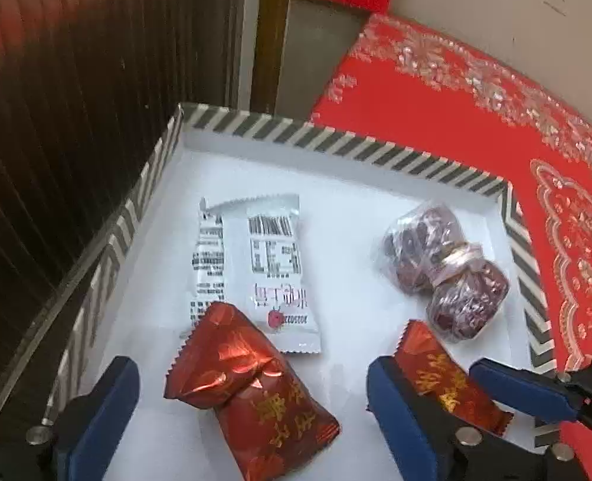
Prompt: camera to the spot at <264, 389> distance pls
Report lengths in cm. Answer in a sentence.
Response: From the viewpoint of this photo, the spot at <264, 389> is 12.1 cm away.

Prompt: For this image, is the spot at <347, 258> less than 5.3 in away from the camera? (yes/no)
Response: No.

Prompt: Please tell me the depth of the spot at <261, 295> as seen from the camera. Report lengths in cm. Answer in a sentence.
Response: From where the picture was taken, the spot at <261, 295> is about 15.8 cm away.

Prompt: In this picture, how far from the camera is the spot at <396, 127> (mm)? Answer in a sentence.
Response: From the lens, the spot at <396, 127> is about 294 mm away.

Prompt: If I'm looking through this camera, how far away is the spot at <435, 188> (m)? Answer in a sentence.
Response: The z-distance from the camera to the spot at <435, 188> is 0.227 m.

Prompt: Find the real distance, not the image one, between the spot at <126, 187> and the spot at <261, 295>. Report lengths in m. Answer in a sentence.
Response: Going straight from the spot at <126, 187> to the spot at <261, 295> covers 0.344 m.

